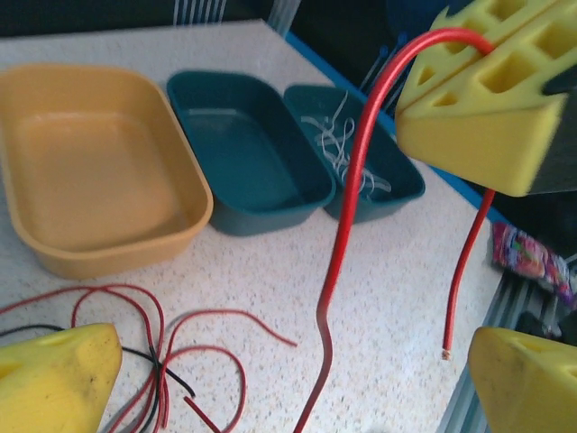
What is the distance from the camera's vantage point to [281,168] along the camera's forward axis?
20.01 inches

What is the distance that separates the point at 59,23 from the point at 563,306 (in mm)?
879

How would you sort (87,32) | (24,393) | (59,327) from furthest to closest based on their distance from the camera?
(87,32)
(59,327)
(24,393)

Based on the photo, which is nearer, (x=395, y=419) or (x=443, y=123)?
(x=443, y=123)

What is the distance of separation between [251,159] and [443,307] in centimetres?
33.3

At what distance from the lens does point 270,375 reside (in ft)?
1.097

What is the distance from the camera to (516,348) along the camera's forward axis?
2.97 inches

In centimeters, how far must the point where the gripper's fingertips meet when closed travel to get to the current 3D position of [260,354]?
27.1

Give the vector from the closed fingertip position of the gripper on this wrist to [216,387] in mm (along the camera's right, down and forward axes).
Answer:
(-65, 118, 217)

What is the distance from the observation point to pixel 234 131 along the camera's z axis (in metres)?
0.520

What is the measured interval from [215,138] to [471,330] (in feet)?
1.443

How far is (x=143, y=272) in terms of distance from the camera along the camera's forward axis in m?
0.347

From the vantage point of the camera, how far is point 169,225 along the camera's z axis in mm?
384

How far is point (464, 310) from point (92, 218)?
483 mm

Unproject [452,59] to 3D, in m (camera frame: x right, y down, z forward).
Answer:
(0.046, -0.044, 0.098)

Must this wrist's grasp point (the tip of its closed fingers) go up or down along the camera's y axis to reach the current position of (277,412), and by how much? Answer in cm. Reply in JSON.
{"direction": "down", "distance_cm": 14.4}

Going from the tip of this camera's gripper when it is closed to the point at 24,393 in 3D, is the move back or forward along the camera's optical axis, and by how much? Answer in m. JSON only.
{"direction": "back", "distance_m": 0.030}

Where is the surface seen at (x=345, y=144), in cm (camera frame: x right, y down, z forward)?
(9.9, -12.2, 60.5)

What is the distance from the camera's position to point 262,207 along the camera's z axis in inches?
17.82

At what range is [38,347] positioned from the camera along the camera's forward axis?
76 mm

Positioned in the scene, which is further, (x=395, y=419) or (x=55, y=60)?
(x=55, y=60)

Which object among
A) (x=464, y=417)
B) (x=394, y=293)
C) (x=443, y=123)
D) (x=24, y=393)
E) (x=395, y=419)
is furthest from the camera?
(x=394, y=293)

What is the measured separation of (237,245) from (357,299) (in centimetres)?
15.9

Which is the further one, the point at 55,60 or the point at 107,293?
the point at 55,60

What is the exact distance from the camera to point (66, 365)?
74mm

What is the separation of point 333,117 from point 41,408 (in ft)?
1.994

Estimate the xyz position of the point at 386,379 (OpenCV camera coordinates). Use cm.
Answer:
(10.6, 17.7, 37.8)
